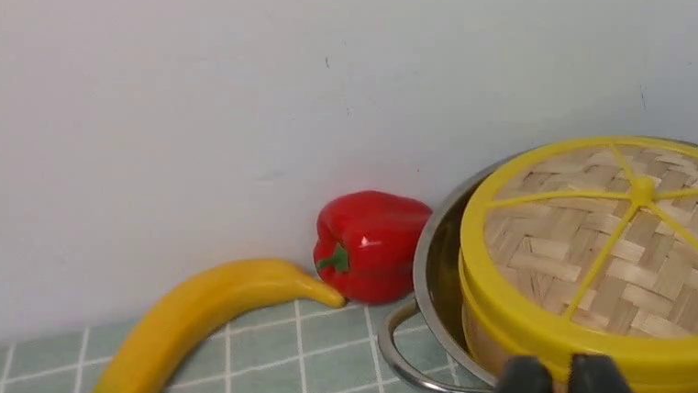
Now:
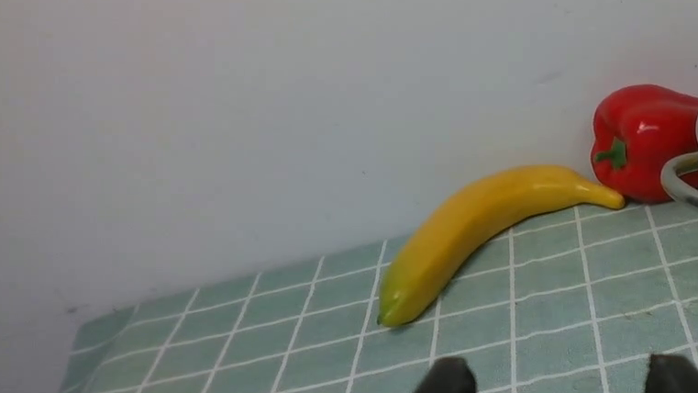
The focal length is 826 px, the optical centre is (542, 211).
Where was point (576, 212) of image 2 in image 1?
[296, 308]
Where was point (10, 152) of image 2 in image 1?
out of view
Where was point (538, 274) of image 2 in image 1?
[255, 386]
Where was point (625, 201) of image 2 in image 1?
[346, 301]
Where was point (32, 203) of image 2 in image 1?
out of view
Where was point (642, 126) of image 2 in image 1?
[364, 241]
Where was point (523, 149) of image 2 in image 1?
[243, 240]
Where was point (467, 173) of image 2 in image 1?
[181, 262]
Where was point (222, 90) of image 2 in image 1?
out of view
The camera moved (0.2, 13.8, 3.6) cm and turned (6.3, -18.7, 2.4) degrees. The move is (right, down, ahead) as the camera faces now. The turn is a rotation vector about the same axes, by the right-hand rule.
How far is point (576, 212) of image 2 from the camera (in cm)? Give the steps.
Same point in image 1: (296, 308)
Lens distortion: small
With the camera's turn undone = (296, 308) rotated by (-6.3, 18.7, -2.4) degrees = (577, 401)
Parallax in y = 401 - 212 = 189 px
Pixels from centre = 401 - 211 = 190 px
Depth = (focal length * move down - pixels from centre * move ahead) / parallax = (826 * 13.8 - 190 * 3.6) / 189 = (11398.8 - 684) / 189 = 10714.8 / 189 = 56.7 cm
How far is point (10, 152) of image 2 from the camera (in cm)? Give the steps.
Same point in image 1: out of view, so can't triangulate
Depth ≈ 56.4 cm
